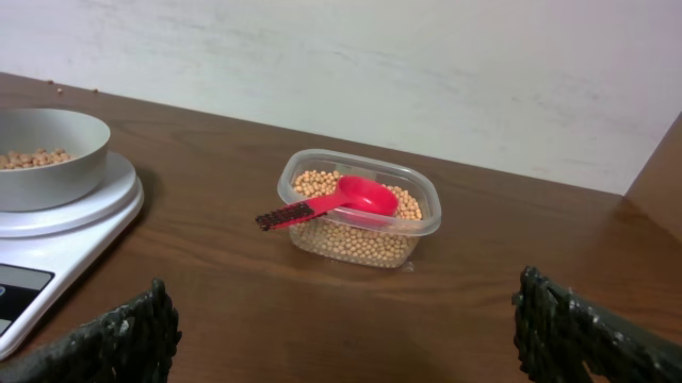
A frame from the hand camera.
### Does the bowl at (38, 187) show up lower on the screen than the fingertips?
No

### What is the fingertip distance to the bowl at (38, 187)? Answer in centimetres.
28.1 centimetres

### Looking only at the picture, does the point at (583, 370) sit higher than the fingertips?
No

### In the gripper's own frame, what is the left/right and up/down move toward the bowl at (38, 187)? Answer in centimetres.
Left 22.7 centimetres; down 3.5 centimetres

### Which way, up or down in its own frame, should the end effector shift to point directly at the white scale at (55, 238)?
Down

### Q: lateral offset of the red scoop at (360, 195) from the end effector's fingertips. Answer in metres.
Right 0.022 metres

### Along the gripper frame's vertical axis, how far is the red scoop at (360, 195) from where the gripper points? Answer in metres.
Down 0.080 metres

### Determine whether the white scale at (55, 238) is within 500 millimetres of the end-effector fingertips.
Yes

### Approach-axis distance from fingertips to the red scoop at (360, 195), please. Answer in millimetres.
245 millimetres

